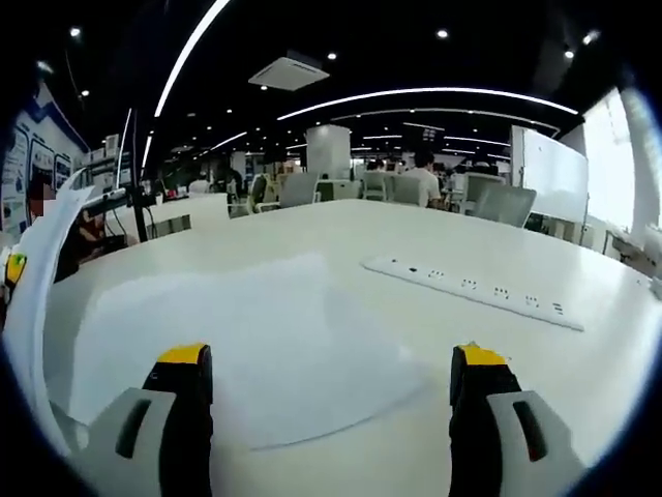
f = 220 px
Check the photo: how much farther is point column 422, row 90 than point column 333, row 246?
Subtracting the depth of point column 333, row 246 from that of point column 422, row 90 gives 250.8 cm.
Find the depth of point column 293, row 391.
In this image, the depth of point column 293, row 391 is roughly 10.6 cm.
What's the depth of point column 203, row 373 in this frame?
The distance between the lens and point column 203, row 373 is 6.9 cm.
What's the depth of point column 431, row 308 in this frame?
The photo places point column 431, row 308 at a depth of 18.2 cm.
Distance from camera to point column 254, row 193: does it exceed 350 cm? (yes/no)
no
Quick one: depth of point column 341, row 158?
Relative to the camera, point column 341, row 158 sits at a depth of 612.1 cm.
